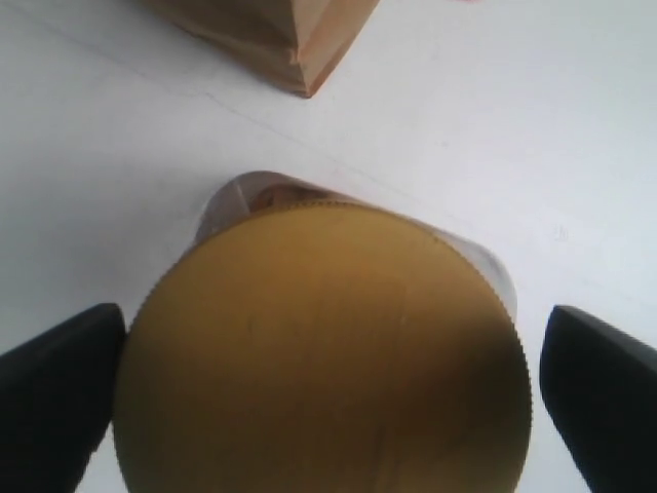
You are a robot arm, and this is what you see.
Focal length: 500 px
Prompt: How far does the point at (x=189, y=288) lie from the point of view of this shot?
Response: The point at (x=189, y=288) sits 4.3in from the camera.

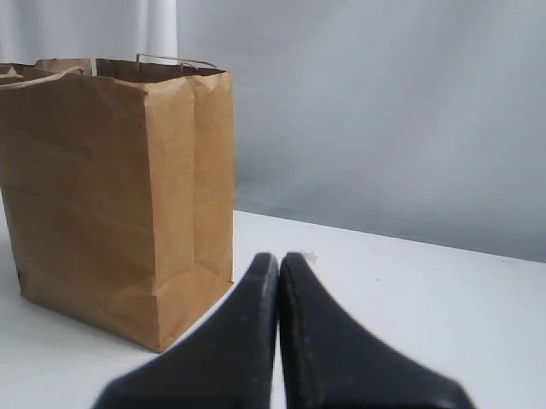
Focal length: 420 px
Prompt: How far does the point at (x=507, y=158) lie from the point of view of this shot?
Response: The point at (x=507, y=158) sits 27.7in from the camera.

